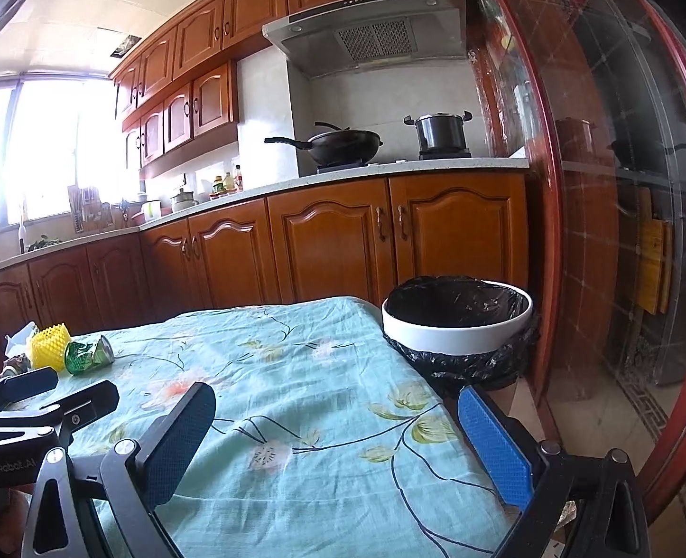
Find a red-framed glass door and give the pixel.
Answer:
[614, 212]

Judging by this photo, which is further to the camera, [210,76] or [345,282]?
[210,76]

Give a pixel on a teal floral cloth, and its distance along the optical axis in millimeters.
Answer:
(282, 402), 228 millimeters

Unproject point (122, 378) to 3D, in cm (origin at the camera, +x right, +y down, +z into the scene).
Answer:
(-29.5, 12.7, 29.2)

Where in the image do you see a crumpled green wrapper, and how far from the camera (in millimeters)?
(89, 354), 302 millimeters

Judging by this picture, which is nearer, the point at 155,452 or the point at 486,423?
the point at 155,452

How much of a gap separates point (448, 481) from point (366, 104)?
1.644 metres

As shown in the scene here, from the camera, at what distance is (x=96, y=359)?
12.06 inches

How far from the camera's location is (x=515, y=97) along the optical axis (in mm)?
871

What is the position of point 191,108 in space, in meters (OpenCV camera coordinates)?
(-0.890, -1.043, 1.370)

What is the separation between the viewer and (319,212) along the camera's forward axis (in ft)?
3.309

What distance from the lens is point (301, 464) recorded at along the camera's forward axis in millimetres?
163

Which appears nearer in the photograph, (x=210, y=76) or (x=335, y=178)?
(x=335, y=178)

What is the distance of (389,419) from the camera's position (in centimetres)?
19.8

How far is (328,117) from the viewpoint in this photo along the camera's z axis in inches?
57.56

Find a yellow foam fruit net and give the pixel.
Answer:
[50,346]

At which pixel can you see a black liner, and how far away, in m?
[457,321], 0.440 m

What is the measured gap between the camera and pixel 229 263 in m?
1.188

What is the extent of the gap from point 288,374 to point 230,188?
1654 millimetres

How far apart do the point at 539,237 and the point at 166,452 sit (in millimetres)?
1063

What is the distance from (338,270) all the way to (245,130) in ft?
3.175

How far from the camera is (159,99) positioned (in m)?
1.396
